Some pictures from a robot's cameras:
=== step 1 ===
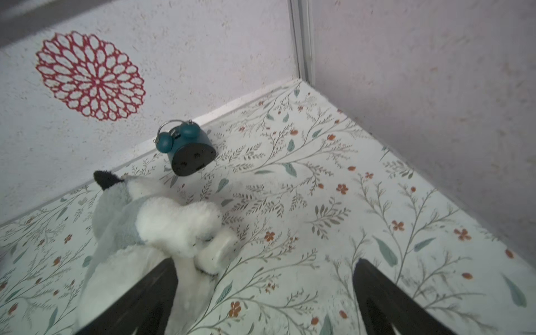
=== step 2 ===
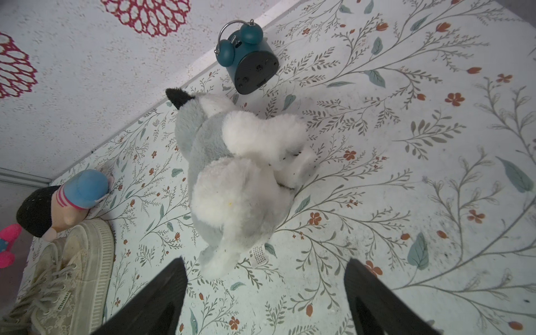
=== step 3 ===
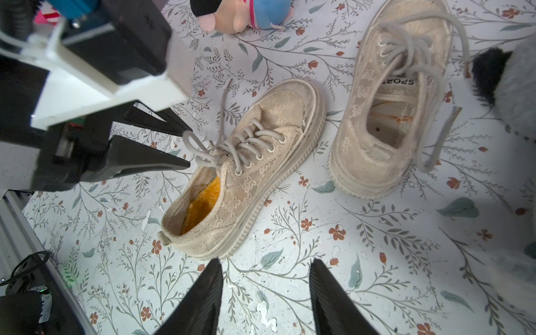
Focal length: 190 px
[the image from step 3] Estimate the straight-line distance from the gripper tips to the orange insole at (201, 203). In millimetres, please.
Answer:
Around 147 mm, I'd say.
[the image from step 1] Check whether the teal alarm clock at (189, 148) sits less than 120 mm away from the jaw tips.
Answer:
no
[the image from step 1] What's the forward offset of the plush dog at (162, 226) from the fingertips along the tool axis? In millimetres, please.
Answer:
80 mm ahead.
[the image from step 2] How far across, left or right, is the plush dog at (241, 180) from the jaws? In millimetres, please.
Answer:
22 mm left or so.
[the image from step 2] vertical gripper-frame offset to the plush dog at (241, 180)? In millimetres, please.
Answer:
5 mm up relative to the gripper axis.
